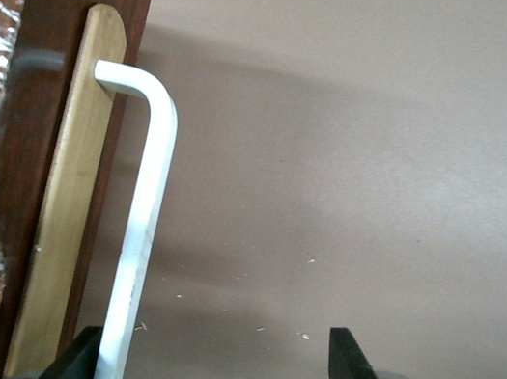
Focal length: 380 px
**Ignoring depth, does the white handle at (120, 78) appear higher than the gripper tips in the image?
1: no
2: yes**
2

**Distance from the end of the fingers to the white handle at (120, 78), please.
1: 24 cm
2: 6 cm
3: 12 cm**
3

